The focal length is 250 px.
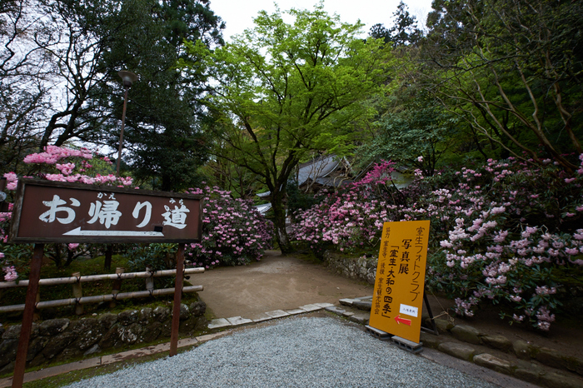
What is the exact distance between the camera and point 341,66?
305 inches

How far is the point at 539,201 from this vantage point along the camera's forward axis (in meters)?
3.69

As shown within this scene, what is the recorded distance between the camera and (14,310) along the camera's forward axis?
2828 mm

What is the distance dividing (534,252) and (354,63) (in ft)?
23.7

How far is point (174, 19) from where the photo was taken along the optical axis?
14.3 m

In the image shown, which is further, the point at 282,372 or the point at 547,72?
the point at 547,72

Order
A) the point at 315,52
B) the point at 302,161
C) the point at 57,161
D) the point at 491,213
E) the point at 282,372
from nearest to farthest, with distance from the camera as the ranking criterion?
the point at 282,372
the point at 491,213
the point at 57,161
the point at 315,52
the point at 302,161

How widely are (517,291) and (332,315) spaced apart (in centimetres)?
261

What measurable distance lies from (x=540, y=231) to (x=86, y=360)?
5751 millimetres

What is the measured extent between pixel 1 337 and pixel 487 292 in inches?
212

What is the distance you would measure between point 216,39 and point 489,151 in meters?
16.5

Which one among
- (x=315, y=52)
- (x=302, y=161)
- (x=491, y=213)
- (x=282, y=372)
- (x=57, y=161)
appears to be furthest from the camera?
(x=302, y=161)

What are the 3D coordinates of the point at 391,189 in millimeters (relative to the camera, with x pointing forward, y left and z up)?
(7504, -3001, 137)

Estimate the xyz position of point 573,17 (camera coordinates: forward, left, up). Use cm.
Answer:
(429, -482, 301)

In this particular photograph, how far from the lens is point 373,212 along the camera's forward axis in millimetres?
7016

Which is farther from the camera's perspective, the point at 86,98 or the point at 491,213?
the point at 86,98

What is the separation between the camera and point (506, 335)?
3139mm

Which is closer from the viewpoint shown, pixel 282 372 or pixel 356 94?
pixel 282 372

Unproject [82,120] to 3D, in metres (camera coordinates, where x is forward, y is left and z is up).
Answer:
(10.03, 8.34, 2.95)

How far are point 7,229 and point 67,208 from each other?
7.33ft

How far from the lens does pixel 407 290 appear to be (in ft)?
10.9

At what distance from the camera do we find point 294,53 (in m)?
8.03

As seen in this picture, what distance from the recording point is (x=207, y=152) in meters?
12.1
